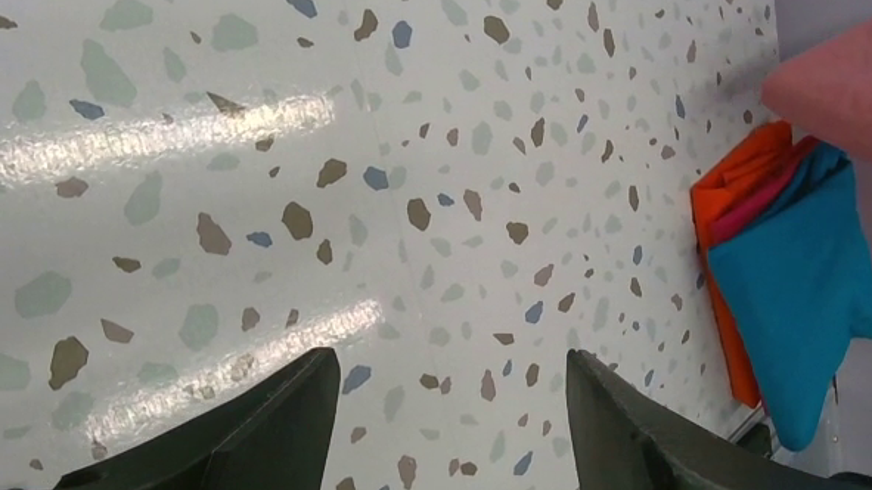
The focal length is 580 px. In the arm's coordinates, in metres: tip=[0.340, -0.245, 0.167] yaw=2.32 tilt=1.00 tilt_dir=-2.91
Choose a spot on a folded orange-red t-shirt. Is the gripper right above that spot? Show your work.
Folded orange-red t-shirt: at (719, 198)
Going straight down, the gripper lands at: (255, 308)
Offset right in the picture: about 0.386 m
Offset up in the picture: about 0.076 m
Picture right, in the arm's axes = (cos(yaw), sin(yaw)) = (cos(2.32), sin(2.32)) = (-0.681, 0.732)
Picture up, in the arm's axes = (-sin(yaw), cos(yaw)) = (-0.732, -0.681)
Move = offset right * picture right + offset up * picture up = 0.386 * (-0.681, 0.732) + 0.076 * (-0.732, -0.681) = (-0.318, 0.231) m
Target = tip + move = (0.340, -0.245) + (-0.318, 0.231) = (0.022, -0.014) m
Length of the move = sqrt((-0.318)^2 + 0.231^2) = 0.393 m
Lined up (within 0.02 m)? 0.393 >= 0.02, so no
